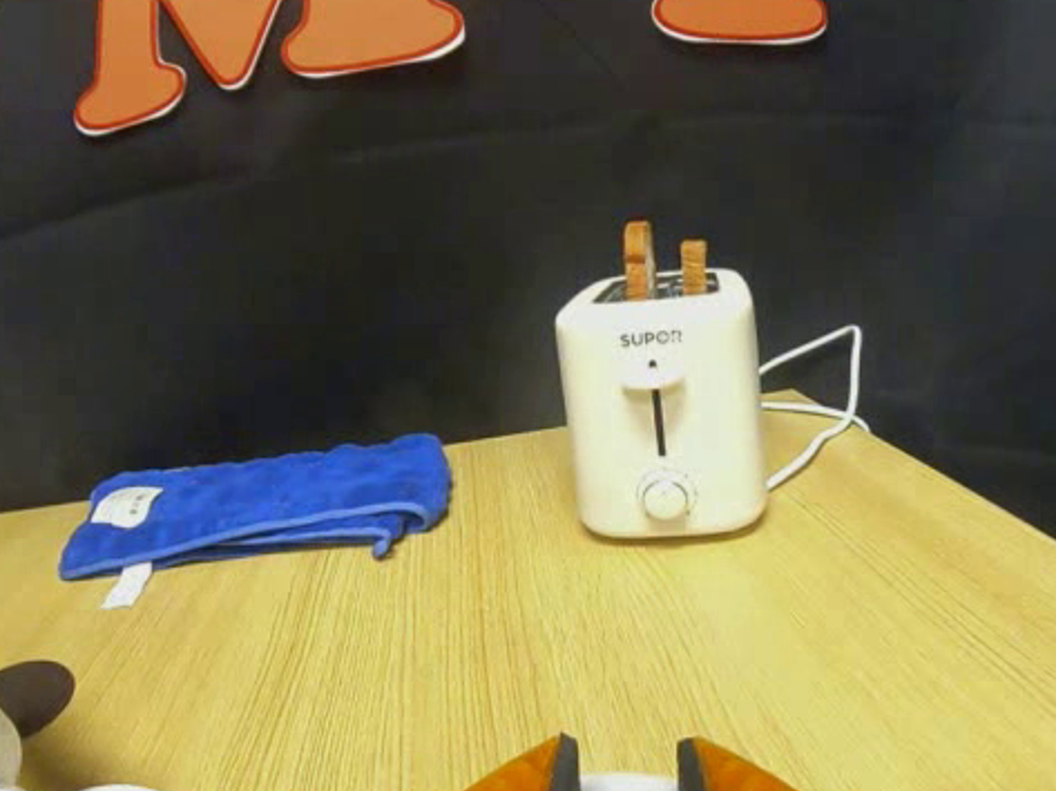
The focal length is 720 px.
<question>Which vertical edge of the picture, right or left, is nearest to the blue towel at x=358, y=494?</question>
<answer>left</answer>
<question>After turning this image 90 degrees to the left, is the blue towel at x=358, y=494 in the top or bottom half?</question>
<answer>bottom</answer>
